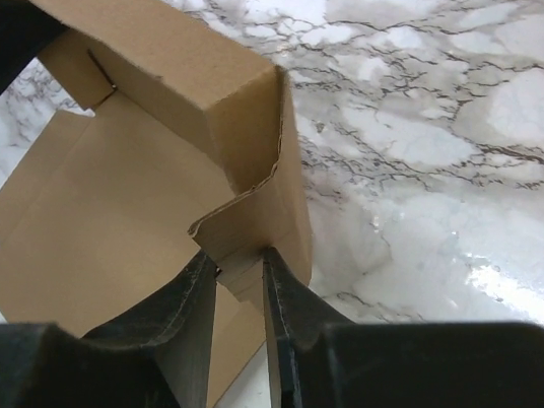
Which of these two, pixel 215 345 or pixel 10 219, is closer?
pixel 215 345

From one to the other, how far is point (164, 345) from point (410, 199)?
18.1cm

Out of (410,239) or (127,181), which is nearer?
(410,239)

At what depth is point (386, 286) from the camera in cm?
21.6

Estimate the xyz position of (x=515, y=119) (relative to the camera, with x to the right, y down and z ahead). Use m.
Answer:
(0.127, -0.044, 0.211)

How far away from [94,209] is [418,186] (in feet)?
0.734

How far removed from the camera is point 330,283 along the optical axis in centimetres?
22.5

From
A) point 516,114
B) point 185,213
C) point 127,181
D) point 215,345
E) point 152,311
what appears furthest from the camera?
point 127,181

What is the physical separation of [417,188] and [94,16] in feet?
0.571

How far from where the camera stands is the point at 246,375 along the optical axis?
231mm

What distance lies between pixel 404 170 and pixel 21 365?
0.216 m

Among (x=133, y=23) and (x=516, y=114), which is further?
(x=516, y=114)

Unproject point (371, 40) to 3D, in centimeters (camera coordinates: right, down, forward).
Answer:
(6.1, -10.1, 24.6)

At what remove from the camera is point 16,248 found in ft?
1.011

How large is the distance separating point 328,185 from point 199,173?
0.088 metres

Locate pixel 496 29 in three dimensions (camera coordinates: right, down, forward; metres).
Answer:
(0.124, -0.096, 0.223)

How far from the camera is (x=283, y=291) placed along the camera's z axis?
0.098 m

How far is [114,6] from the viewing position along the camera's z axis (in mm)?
131

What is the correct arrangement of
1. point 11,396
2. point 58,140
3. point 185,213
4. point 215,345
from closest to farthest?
point 11,396 < point 215,345 < point 185,213 < point 58,140

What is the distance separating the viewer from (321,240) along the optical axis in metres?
0.232

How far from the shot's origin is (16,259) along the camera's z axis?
0.306 metres

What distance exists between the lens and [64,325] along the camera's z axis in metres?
0.277

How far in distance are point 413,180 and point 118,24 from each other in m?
0.166
